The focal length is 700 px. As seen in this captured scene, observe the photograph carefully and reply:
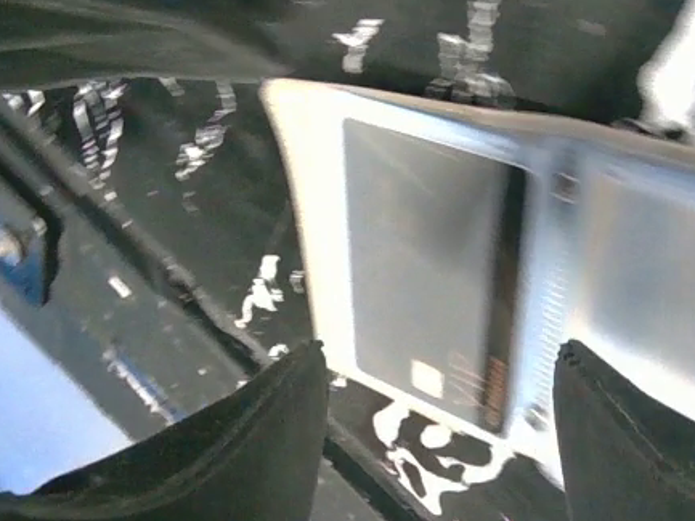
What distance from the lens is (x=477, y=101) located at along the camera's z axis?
0.537 ft

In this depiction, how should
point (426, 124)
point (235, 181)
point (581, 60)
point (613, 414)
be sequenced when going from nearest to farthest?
point (613, 414) → point (581, 60) → point (426, 124) → point (235, 181)

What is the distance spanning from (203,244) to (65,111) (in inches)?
3.02

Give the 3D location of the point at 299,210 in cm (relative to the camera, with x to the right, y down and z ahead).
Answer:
(-1.4, -1.6, 22.2)

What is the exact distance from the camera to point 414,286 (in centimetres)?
19.0

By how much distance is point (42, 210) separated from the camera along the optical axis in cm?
33.6

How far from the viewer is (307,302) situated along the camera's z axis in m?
0.24

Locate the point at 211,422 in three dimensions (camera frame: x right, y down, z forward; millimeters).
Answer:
(-19, 23, 102)

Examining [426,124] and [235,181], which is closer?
[426,124]

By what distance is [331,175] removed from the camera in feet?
0.63

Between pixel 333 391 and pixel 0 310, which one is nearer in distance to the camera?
pixel 333 391

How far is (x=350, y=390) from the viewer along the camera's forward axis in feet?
0.82

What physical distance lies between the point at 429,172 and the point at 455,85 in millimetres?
22

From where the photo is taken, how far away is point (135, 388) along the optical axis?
1.173 ft

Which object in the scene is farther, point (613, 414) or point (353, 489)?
point (353, 489)

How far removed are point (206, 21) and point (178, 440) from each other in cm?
7.0

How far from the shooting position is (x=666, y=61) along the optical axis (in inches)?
5.16

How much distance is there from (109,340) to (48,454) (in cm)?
19.3

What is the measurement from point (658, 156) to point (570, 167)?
0.02 m

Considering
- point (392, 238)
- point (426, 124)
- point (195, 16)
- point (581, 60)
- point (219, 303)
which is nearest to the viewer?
point (195, 16)

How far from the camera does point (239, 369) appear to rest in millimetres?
300

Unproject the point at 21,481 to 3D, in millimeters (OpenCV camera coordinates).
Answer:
(-248, 171, 574)

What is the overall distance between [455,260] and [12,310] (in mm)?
318
